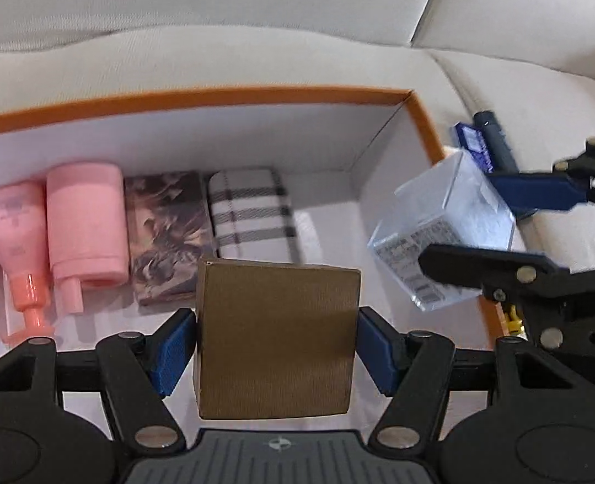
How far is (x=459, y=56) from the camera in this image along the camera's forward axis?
51.8cm

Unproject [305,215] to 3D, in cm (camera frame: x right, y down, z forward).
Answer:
(0.6, -2.0, 30.9)

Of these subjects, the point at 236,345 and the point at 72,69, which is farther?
the point at 72,69

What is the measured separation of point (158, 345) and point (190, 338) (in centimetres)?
2.3

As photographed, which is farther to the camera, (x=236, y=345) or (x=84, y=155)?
(x=84, y=155)

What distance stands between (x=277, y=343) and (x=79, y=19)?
402 millimetres

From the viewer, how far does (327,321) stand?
0.430ft

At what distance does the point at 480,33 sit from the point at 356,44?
231 millimetres

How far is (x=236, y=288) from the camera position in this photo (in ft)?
0.41

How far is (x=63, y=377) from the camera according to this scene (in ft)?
0.27

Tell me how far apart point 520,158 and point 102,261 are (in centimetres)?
48.2

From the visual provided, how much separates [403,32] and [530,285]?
481 millimetres

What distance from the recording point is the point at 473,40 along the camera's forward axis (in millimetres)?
534

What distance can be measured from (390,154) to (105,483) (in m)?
0.27

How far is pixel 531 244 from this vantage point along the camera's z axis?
1.384 ft

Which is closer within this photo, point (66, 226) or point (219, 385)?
point (219, 385)

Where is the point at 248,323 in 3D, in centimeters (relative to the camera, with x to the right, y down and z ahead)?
(-1.5, 2.5, 12.6)

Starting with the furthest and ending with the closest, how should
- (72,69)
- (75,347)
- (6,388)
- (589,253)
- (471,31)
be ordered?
(471,31) > (589,253) > (72,69) > (75,347) > (6,388)

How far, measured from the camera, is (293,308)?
0.13 meters

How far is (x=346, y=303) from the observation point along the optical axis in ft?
0.43

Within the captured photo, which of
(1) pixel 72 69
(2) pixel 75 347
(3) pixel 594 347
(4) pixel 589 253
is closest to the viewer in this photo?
(3) pixel 594 347

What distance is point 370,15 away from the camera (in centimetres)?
46.0

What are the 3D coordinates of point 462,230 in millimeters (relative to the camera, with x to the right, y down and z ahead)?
(62, -4, 147)
